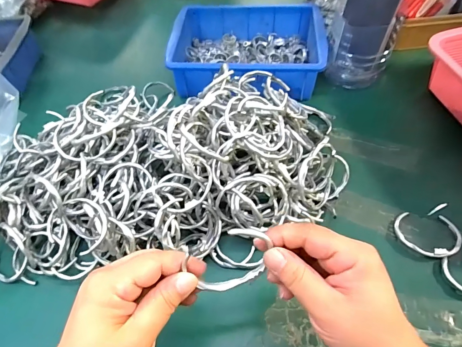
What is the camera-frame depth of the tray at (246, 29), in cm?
53.5
